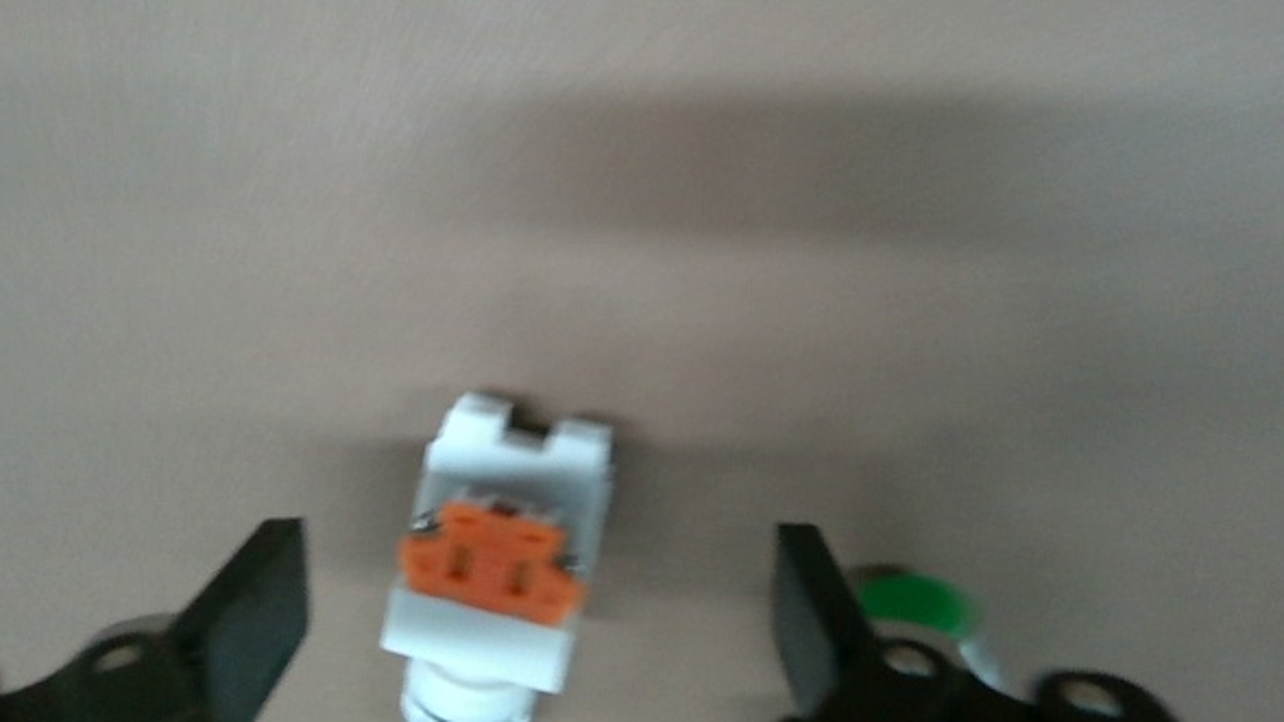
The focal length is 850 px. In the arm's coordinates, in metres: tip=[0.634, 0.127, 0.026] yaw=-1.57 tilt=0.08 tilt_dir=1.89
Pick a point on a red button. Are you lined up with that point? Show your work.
Red button: at (502, 566)
Going straight down, the gripper lands at: (540, 573)
Gap right in the image ~ -0.008 m
Gap up in the image ~ 0.001 m
Image right, in the arm's axes = (cos(yaw), sin(yaw)) = (cos(-1.57), sin(-1.57)) = (0.001, -1.000)
Image up, in the arm's axes = (-sin(yaw), cos(yaw)) = (1.000, 0.001)
Move = gap right * image right + gap up * image up = -0.008 * (0.001, -1.000) + 0.001 * (1.000, 0.001) = (0.001, 0.008) m
Goal = tip + move = (0.634, 0.127) + (0.001, 0.008) = (0.635, 0.135) m
Distance to move = sqrt(0.001**2 + 0.008**2) = 0.008 m
Lined up (within 0.02 m)? 0.008 < 0.02, so yes
